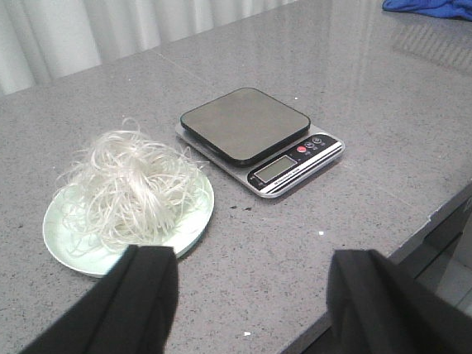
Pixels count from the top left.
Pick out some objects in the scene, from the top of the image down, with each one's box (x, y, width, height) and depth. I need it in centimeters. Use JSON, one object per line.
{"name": "digital kitchen scale", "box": [176, 88, 169, 111], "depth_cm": 50.2}
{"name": "white string bundle", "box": [62, 127, 143, 124], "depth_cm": 40.4}
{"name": "light green plate", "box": [43, 173, 171, 104], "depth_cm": 42.8}

